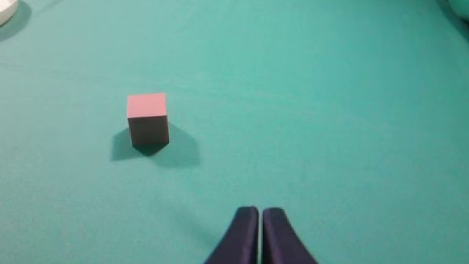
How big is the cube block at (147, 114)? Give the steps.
Physical size ≈ 4.0 cm
Opposite edges: (146, 94), (149, 143)
Apparent size = √((149 − 146)² + (143 − 94)²) = 49 px
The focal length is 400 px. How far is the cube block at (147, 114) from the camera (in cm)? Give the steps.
Depth = focal length × physical size / apparent size = 400 × 4.0 / 49 = 32.7 cm
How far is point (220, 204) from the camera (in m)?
0.278
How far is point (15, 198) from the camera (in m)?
0.278
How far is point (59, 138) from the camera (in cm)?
32.4
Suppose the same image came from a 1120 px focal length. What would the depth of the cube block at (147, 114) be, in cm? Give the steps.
Depth = focal length × physical size / apparent size = 1120 × 4.0 / 49 = 91.4 cm
